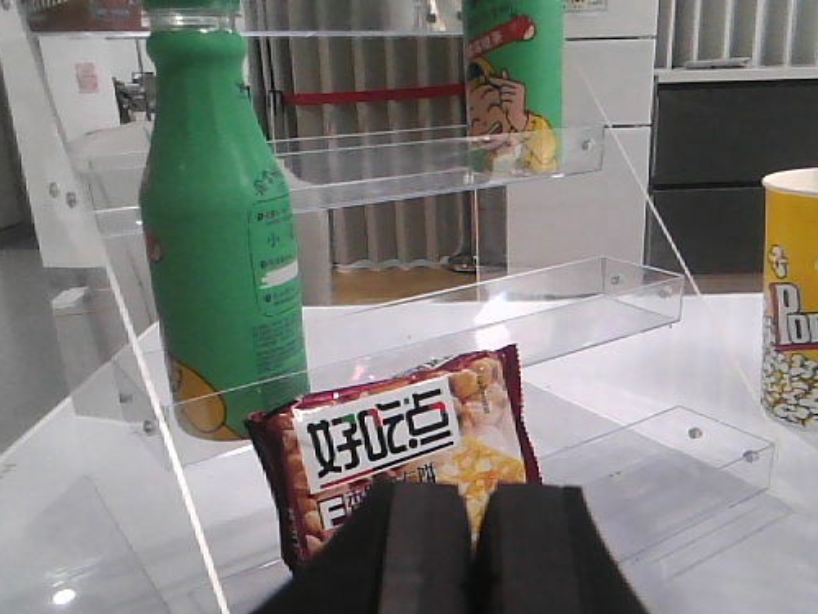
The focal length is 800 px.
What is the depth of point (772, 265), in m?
0.580
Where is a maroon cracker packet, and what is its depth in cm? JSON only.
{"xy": [404, 462], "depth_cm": 37.2}
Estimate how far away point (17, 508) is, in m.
0.525
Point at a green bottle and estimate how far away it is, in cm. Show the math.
Location: (222, 248)
Endpoints: (141, 226), (291, 205)
Apparent size = √((291 - 141)² + (226 - 205)²) = 151 px
True size ≈ 6.5 cm
Depth = focal length · true size / apparent size = 800 · 6.5 / 151 = 34.4 cm
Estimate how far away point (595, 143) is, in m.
0.570
